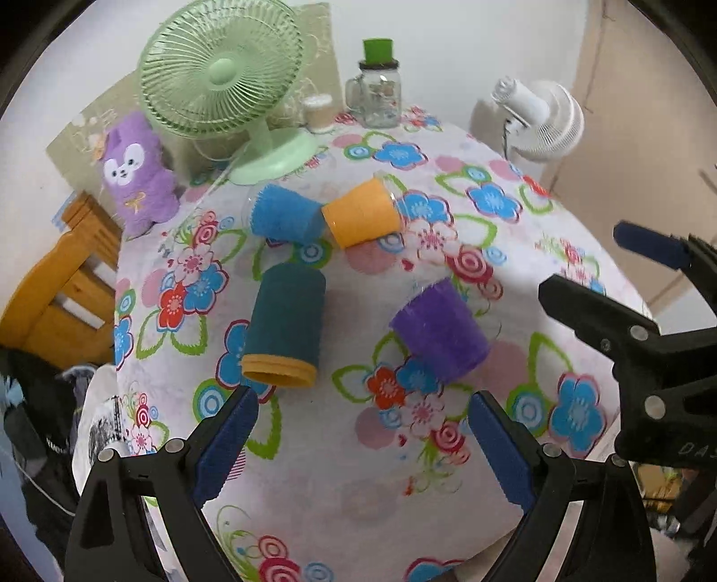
Query: Guess the length of the dark teal cup at x=287, y=323.
A) 11.9 cm
B) 5.7 cm
Result: A) 11.9 cm
Query: How wide is the orange cup at x=360, y=218, for grasping purposes?
A) 17.1 cm
B) 26.1 cm
C) 11.2 cm
D) 7.4 cm
Result: D) 7.4 cm
Query: Tell me which of the blue cup at x=284, y=217 and the dark teal cup at x=287, y=323 sits nearer to the lens.
A) the blue cup
B) the dark teal cup
Result: B) the dark teal cup
Query: Any idea how wide the purple cup at x=441, y=329 is?
A) 12.6 cm
B) 6.0 cm
C) 1.4 cm
D) 2.9 cm
Result: B) 6.0 cm
Query: For a two-finger grasp, how wide is the dark teal cup at x=287, y=323?
A) 3.4 cm
B) 6.5 cm
C) 1.8 cm
Result: B) 6.5 cm
Query: distance from camera to the orange cup at x=360, y=218?
A) 27.6 cm
B) 40.4 cm
Result: A) 27.6 cm
